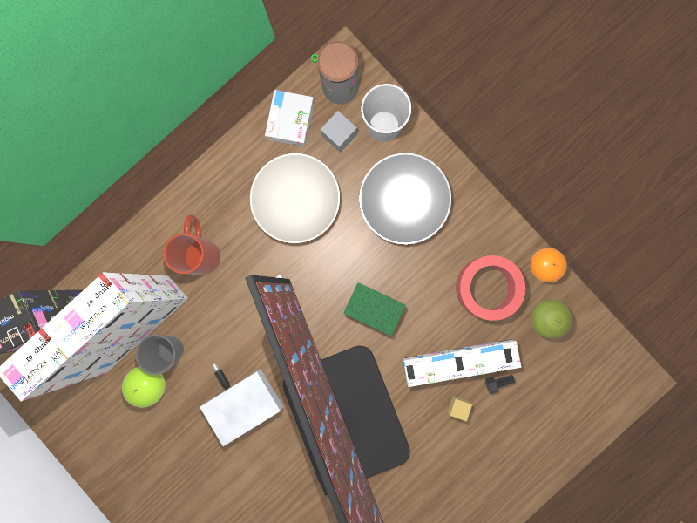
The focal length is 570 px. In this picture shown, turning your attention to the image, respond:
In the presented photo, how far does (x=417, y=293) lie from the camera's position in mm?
1016

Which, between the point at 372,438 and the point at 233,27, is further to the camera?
the point at 233,27

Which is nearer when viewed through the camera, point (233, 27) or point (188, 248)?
point (188, 248)

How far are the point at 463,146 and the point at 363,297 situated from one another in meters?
0.883

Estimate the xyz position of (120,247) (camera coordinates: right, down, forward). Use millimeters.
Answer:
(-413, -24, 1034)

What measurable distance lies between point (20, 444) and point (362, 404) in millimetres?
586

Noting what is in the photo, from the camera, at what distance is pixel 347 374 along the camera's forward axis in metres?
1.003

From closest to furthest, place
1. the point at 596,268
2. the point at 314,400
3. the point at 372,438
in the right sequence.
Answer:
the point at 314,400 → the point at 372,438 → the point at 596,268

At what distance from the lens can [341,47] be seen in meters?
0.915

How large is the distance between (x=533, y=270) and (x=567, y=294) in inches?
3.43

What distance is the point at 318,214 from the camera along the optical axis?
1020mm

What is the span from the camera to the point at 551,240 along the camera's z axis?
66.12 inches

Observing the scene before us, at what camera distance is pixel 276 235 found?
99.2 centimetres

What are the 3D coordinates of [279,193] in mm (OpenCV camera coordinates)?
(-125, -123, 1026)

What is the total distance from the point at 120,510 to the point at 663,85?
70.16 inches

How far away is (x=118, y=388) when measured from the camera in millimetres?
1023

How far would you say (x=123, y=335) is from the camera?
88.7 centimetres

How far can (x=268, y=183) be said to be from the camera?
1015mm

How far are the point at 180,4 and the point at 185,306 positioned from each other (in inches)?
27.49

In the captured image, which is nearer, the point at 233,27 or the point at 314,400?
the point at 314,400

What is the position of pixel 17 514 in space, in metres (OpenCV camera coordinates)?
(-0.496, 0.380, 0.855)

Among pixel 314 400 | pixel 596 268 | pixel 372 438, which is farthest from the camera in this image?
pixel 596 268

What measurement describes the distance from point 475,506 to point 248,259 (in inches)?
23.25
